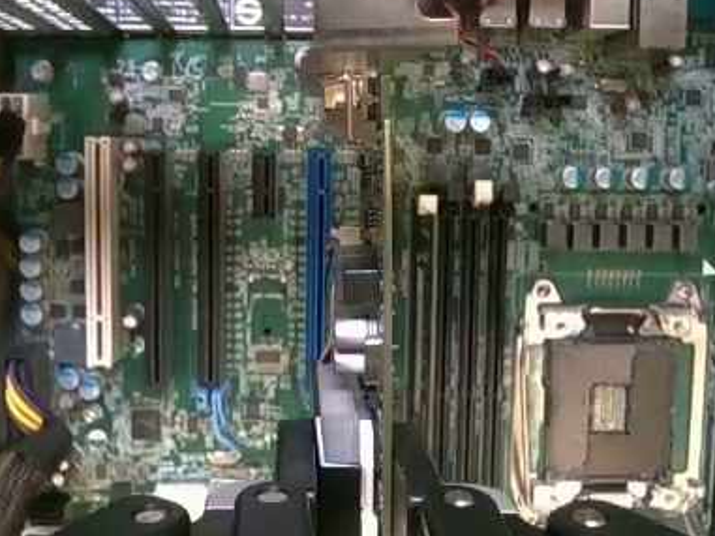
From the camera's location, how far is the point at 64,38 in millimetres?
265

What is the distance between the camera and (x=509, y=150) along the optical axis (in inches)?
11.29

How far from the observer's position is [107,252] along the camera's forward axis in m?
0.265

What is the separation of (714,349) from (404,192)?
13.8cm

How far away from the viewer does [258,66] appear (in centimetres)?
27.4

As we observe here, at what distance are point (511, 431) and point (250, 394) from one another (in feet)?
0.340

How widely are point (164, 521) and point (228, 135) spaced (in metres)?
0.197

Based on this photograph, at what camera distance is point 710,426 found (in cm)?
31.0

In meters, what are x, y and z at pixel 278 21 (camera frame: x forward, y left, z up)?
(0.248, 0.027, 0.085)

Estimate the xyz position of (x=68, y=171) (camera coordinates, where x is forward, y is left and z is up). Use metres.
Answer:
(0.265, 0.108, 0.036)

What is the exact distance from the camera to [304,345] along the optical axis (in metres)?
0.288

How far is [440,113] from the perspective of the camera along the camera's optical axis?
283mm

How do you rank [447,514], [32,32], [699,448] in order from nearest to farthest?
[447,514] → [32,32] → [699,448]

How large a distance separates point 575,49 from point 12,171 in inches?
8.63

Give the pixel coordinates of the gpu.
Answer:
(355,323)

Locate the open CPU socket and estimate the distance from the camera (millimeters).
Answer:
(614, 398), 303 millimeters

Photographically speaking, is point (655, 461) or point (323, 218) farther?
point (655, 461)

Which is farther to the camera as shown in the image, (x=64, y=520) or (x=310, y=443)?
(x=64, y=520)

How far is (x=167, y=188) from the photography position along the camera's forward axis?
272 millimetres
